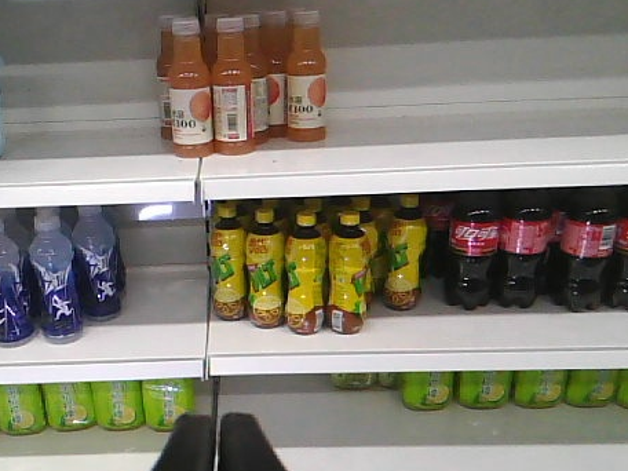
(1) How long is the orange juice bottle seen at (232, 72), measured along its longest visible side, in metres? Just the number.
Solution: 0.197
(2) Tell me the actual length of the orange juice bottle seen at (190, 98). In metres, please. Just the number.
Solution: 0.199
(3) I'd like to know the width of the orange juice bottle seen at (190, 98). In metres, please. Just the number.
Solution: 0.060
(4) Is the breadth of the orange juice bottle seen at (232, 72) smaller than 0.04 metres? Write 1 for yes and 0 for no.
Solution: 0
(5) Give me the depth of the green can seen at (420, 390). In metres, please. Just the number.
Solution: 1.313
